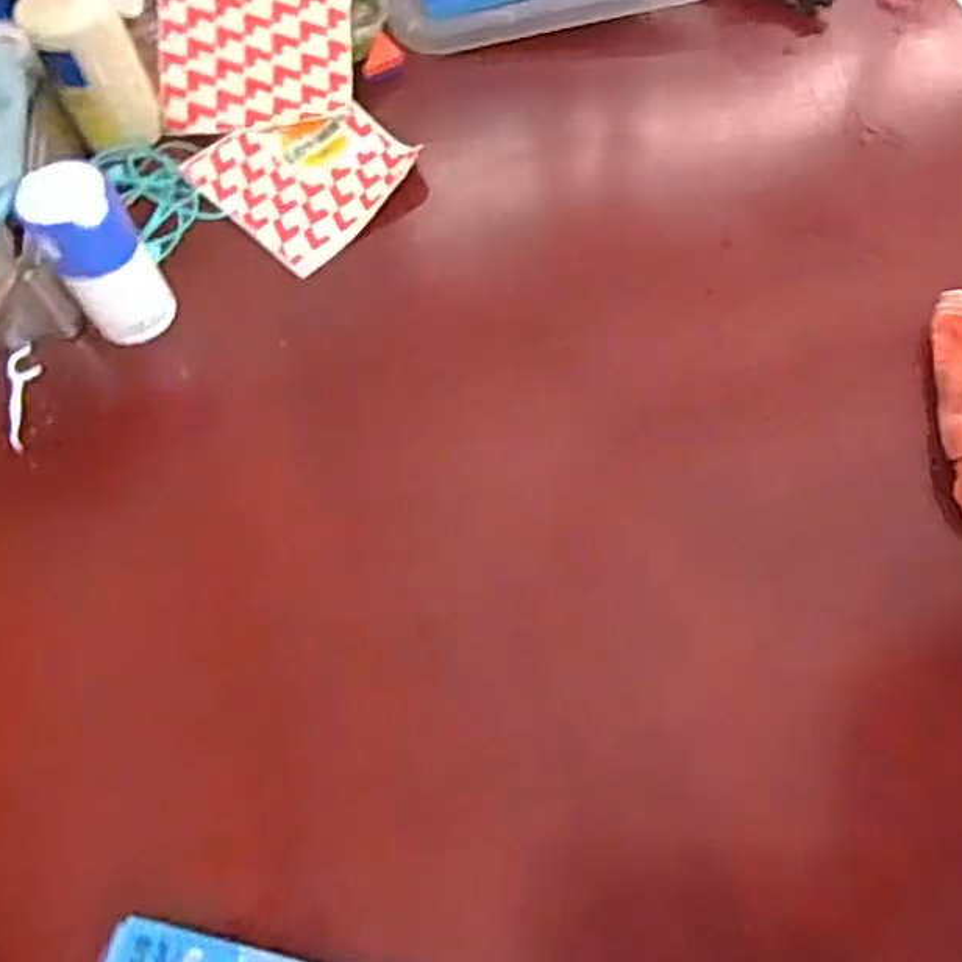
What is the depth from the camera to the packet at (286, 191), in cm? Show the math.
Edges: (216, 138), (347, 249)
True size across the view ≈ 12.4 cm
Size in pixels = sqrt((347 - 216)^2 + (249 - 138)^2) = 172 px
Focal length ≈ 870 px
Distance = focal length * true size / size in pixels = 870 * 12.4 / 172 = 62.7 cm
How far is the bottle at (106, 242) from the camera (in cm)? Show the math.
Edges: (40, 168), (154, 340)
True size across the view ≈ 12.2 cm
Size in pixels = sqrt((154 - 40)^2 + (340 - 168)^2) = 206 px
Distance = focal length * true size / size in pixels = 870 * 12.2 / 206 = 51.5 cm
